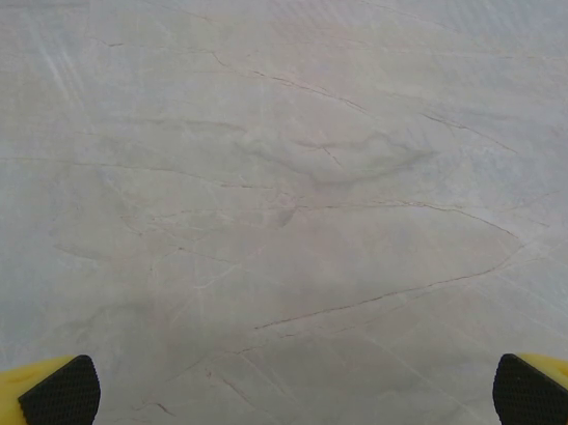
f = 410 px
Q1. Camera-to-spot at [37, 28] range in centimetres? Tell me briefly.
A1. Roughly 28.1 centimeters.

Q2. How do the spot at [363, 314] and the spot at [461, 418] compare, which is closer to the camera? Tell me briefly.
A2. It looks like the spot at [461, 418] is nearer.

Q3. From this vantage point, how far off is the spot at [349, 132] in centimetres? Tell me briefly.
A3. Its depth is about 21.4 centimeters.

